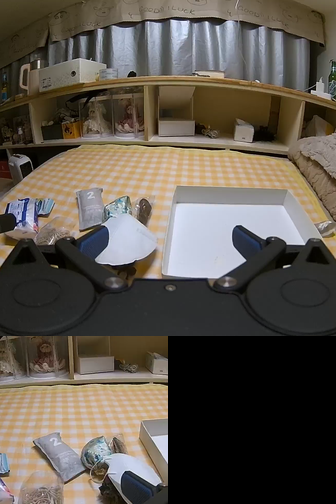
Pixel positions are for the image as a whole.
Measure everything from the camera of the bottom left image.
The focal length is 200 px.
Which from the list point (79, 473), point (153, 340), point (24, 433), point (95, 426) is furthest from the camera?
point (153, 340)

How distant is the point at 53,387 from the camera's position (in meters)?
0.824

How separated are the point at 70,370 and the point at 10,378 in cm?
29.3

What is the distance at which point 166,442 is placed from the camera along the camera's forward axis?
52.1 cm

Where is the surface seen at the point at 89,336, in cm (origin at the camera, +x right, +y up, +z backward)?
(3.6, 40.6, -92.3)

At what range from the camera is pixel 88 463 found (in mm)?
427

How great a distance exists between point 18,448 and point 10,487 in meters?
0.129

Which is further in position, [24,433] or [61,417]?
[61,417]

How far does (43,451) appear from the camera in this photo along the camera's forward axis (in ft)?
1.516

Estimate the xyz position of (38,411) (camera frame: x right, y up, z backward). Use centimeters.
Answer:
(-14.8, 2.7, -64.5)

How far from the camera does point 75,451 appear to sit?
1.606ft

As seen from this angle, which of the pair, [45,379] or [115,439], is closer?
[115,439]

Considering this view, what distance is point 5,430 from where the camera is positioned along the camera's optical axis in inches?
21.31

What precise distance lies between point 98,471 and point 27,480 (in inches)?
5.93

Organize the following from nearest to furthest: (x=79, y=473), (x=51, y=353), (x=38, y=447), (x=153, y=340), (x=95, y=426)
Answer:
(x=79, y=473), (x=38, y=447), (x=95, y=426), (x=51, y=353), (x=153, y=340)

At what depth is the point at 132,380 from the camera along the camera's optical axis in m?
0.890

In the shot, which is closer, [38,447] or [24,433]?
[38,447]

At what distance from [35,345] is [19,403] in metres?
0.371

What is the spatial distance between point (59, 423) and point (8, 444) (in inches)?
6.69

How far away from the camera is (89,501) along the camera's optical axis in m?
0.356

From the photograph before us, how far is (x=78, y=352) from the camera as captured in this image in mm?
1008

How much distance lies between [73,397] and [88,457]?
362mm

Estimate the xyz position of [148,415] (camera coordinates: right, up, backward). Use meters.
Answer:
(0.215, 0.014, -0.646)
